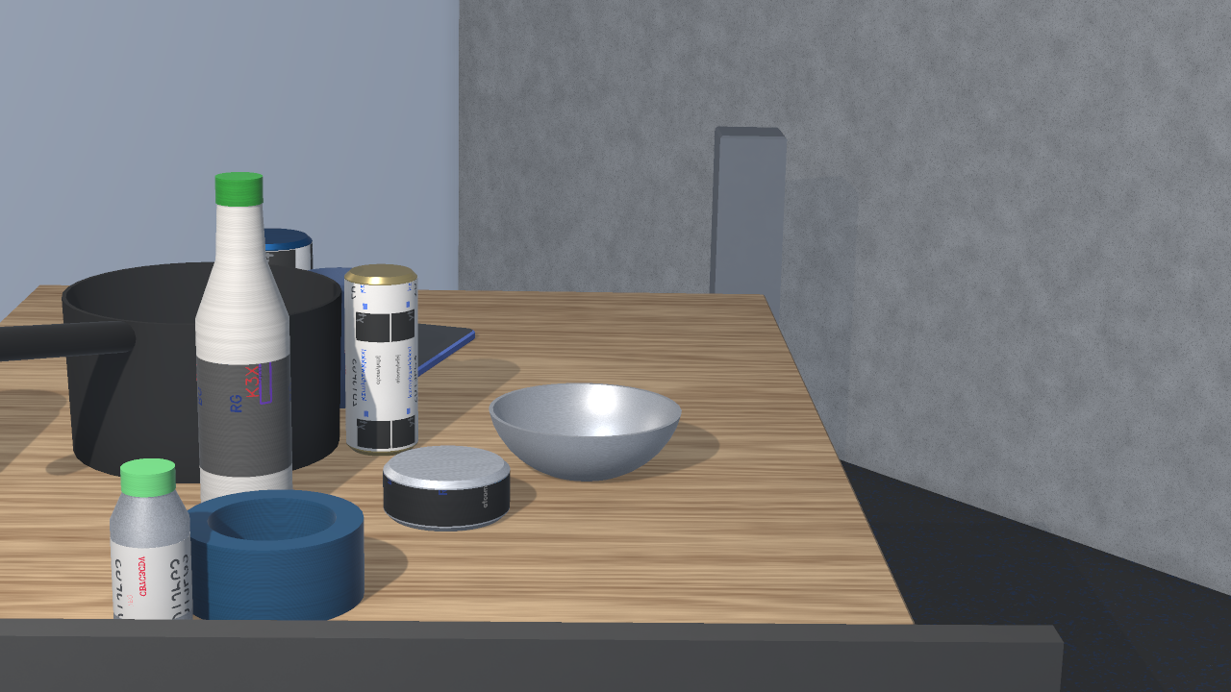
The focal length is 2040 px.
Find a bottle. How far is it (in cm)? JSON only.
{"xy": [150, 545], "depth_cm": 113.2}
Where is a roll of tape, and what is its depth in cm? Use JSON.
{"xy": [276, 567], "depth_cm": 116.7}
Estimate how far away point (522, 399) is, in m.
1.51
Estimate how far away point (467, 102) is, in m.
5.43
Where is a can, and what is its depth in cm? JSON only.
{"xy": [446, 488], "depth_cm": 132.9}
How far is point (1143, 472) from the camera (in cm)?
389.6
